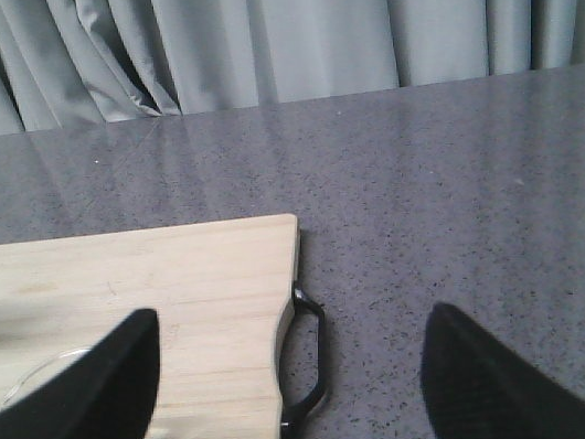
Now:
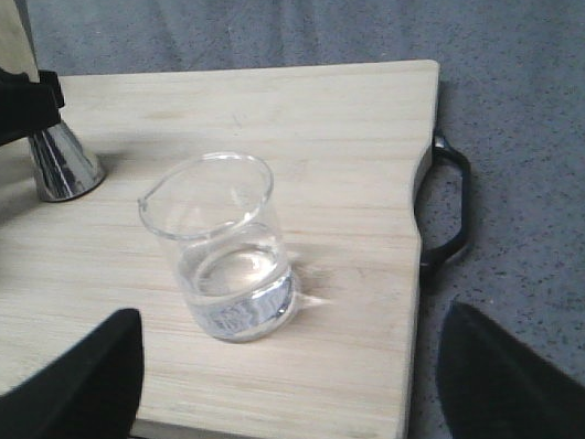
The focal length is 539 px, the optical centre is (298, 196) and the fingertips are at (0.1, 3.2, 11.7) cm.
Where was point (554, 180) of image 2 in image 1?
[396, 320]
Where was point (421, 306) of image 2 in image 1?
out of view
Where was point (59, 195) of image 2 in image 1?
out of view
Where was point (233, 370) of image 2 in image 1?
out of view
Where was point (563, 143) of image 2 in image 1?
[402, 284]
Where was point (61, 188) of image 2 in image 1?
out of view
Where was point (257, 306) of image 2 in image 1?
out of view
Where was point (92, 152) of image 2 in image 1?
out of view
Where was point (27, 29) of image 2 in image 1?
out of view
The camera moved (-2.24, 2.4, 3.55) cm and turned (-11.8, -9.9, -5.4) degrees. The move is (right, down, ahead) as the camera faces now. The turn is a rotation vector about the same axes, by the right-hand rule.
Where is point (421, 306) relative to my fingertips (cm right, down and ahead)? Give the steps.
In image 1: out of view, so can't triangulate
Depth by eye ≈ 23.4 cm
Right of the camera = (x − centre x) × depth / focal length = (421 − 298) × 23.4 / 539 = 5.3 cm
Down from the camera = (y − centre y) × depth / focal length = (306 − 196) × 23.4 / 539 = 4.8 cm
Offset = (right, down, depth) − fingertips = (5.3, 4.8, 23.4) − (0.1, 3.2, 11.7) = (5.2, 1.6, 11.7) cm
Between the fingers? no
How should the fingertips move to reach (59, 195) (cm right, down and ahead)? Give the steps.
In image 1: out of view, so can't triangulate
Depth by eye ≈ 31.1 cm
Right of the camera = (x − centre x) × depth / focal length = (59 − 298) × 31.1 / 539 = -13.8 cm
Down from the camera = (y − centre y) × depth / focal length = (195 − 196) × 31.1 / 539 = -0.1 cm
Offset = (right, down, depth) − fingertips = (-13.8, -0.1, 31.1) − (0.1, 3.2, 11.7) = (-13.9, -3.3, 19.4) cm
Between the fingers? no
